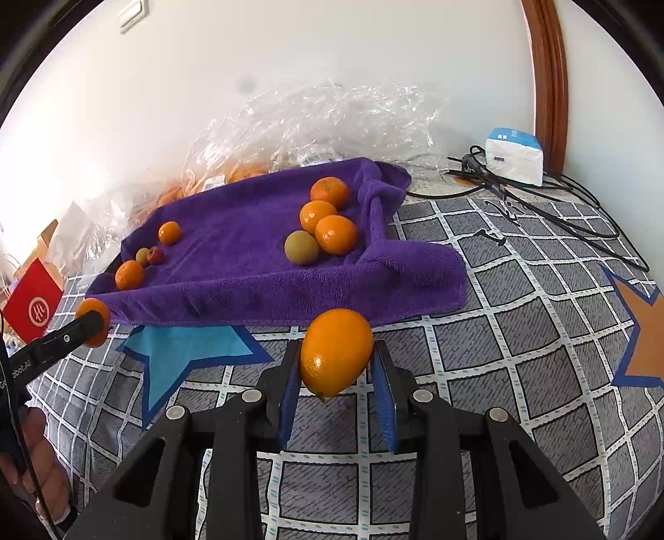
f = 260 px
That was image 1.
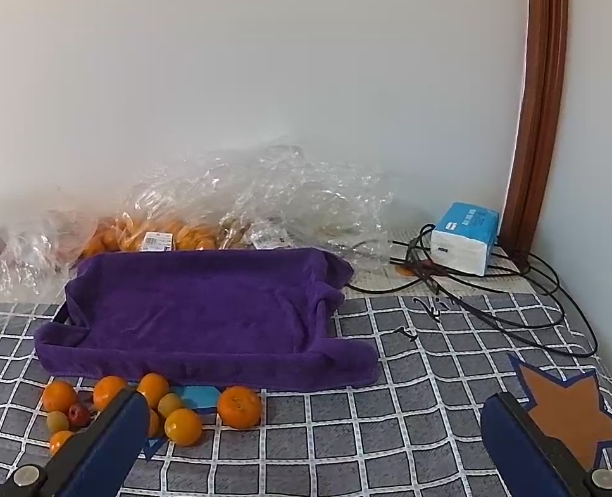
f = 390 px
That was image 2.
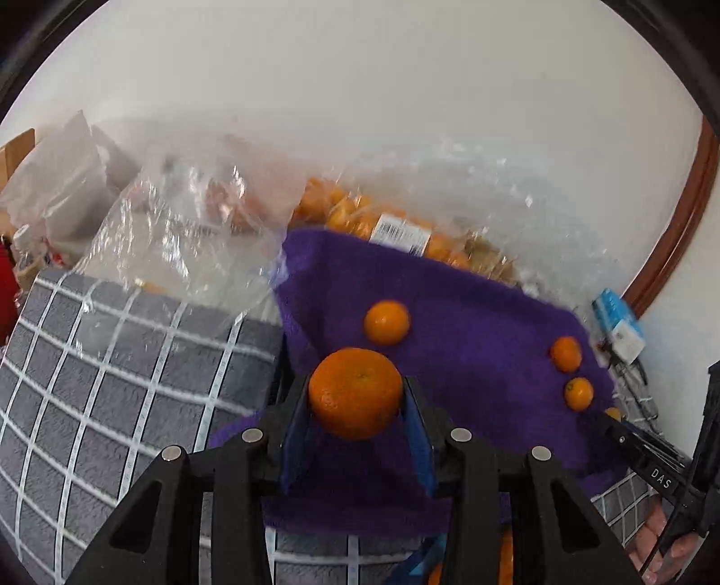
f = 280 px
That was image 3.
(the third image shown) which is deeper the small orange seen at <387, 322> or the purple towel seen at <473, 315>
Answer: purple towel
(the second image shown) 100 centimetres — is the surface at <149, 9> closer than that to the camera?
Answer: yep
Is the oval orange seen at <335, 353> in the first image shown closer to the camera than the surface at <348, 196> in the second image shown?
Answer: yep
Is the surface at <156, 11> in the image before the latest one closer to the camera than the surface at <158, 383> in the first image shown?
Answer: nope
